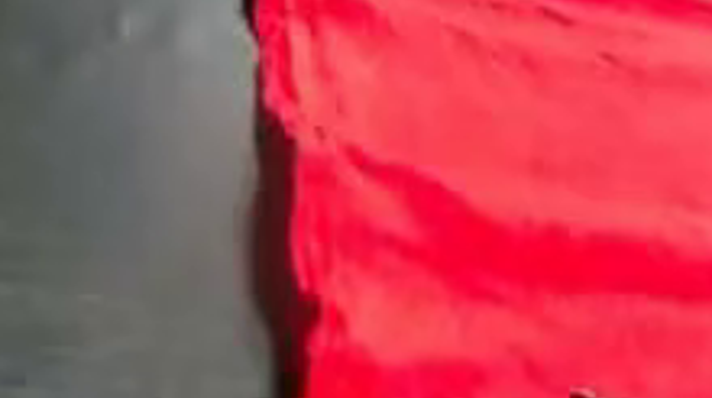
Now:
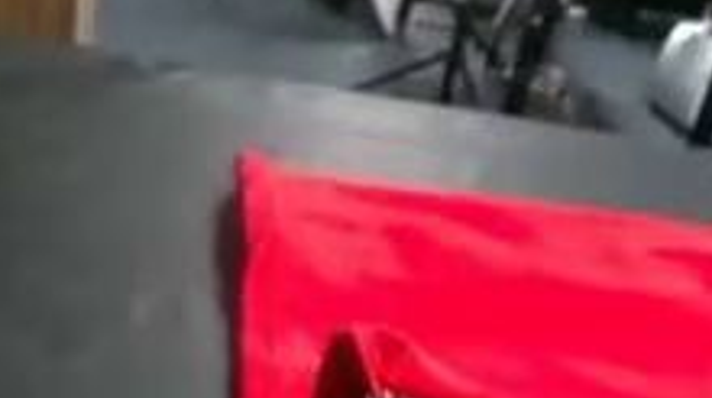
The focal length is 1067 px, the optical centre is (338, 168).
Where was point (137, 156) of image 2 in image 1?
out of view
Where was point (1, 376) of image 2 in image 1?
out of view
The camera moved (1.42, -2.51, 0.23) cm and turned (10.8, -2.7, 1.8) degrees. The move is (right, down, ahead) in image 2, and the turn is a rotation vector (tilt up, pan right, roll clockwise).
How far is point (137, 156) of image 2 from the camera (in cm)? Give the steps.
Match in image 1: out of view, so can't triangulate
Estimated depth ≈ 47.3 cm
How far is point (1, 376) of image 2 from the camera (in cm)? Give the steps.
Match in image 1: out of view, so can't triangulate
Estimated depth ≈ 32.7 cm
